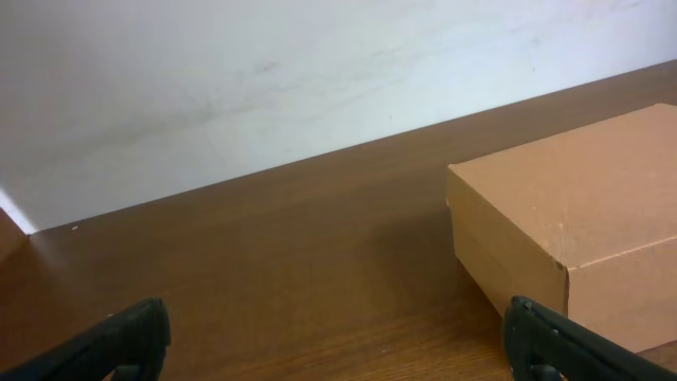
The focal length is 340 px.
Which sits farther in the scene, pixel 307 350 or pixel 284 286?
pixel 284 286

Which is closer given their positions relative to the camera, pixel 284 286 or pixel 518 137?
pixel 284 286

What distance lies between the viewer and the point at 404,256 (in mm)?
356

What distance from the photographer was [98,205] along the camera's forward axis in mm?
642

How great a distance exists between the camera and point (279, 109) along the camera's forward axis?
0.59 metres

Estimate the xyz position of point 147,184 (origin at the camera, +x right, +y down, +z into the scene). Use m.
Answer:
(-0.356, -0.013, 0.634)

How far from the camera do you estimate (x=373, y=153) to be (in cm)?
58.5

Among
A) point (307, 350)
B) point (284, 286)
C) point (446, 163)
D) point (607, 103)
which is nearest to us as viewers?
point (307, 350)

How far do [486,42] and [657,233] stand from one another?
488 mm

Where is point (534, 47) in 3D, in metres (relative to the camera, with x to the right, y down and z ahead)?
(0.336, -0.249, 0.586)

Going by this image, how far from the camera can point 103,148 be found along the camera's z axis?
1.945 ft

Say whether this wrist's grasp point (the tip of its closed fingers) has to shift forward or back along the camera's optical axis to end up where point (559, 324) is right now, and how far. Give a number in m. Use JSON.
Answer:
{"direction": "back", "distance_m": 0.021}

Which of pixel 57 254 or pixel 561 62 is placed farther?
pixel 561 62

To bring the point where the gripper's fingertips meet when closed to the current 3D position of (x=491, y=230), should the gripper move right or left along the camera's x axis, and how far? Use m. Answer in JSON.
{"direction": "right", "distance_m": 0.107}

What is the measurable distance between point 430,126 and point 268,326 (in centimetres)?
46.0

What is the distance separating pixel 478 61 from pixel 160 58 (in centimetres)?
52.4

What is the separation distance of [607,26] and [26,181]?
1.05m

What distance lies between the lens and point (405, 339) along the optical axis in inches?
10.83

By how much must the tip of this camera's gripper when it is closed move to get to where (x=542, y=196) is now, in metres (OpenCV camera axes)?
(0.134, -0.031, 0.129)

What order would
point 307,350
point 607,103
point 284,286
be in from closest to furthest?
1. point 307,350
2. point 284,286
3. point 607,103

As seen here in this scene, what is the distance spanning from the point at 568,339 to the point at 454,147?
0.49 meters

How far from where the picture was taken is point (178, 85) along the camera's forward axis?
0.56m

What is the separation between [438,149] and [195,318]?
411 millimetres

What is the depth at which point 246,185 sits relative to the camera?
598 mm

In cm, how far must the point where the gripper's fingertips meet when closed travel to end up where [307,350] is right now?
21.8

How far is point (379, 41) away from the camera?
0.56 m

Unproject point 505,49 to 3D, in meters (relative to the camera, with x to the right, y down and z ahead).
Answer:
(0.283, -0.243, 0.582)
